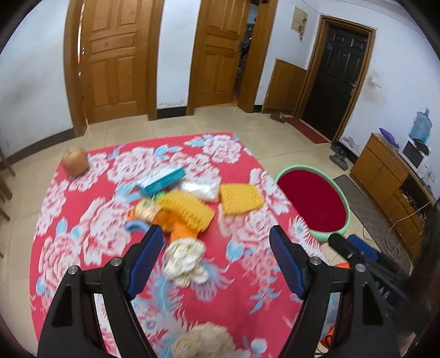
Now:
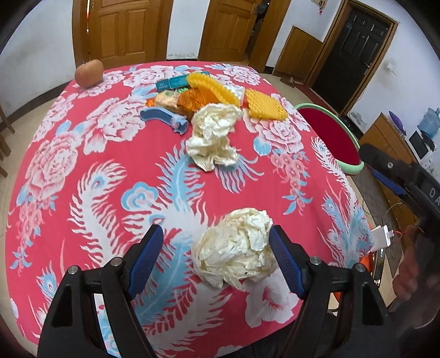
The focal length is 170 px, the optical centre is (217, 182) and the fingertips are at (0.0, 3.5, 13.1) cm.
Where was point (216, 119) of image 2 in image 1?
[183, 254]
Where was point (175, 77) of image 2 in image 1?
[152, 179]
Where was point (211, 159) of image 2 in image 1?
[186, 279]
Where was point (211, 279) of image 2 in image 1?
out of view
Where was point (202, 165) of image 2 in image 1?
[179, 282]
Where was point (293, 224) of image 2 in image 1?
[258, 321]
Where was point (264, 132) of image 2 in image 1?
[238, 232]
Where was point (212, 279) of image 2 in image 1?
out of view
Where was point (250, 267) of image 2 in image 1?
out of view
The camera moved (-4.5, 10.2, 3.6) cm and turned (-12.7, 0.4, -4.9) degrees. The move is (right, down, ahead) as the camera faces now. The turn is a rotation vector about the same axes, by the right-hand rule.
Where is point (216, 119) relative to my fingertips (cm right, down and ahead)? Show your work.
In image 1: (183, 254)
Lens distortion: too large to triangulate
Depth by eye ≈ 16.4 cm
Right of the camera ≈ -0.2 cm
Down from the camera ≈ -6.3 cm
From the fingertips = (right, down, depth) − fingertips = (-0.2, -6.3, 16.4) − (0.0, 3.5, 13.1) = (-0.2, -9.8, 3.3) cm
Would the fingertips close on that exact spot? no
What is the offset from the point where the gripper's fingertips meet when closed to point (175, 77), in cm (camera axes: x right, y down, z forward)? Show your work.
In image 1: (152, 179)
Lens distortion: too large to triangulate
Depth by eye ≈ 22.9 cm
Right of the camera ≈ -6.8 cm
Down from the camera ≈ -16.9 cm
From the fingertips = (right, down, depth) − fingertips = (-6.8, -16.9, 22.9) − (0.0, 3.5, 13.1) = (-6.8, -20.4, 9.8) cm
Would the fingertips close on that exact spot? no
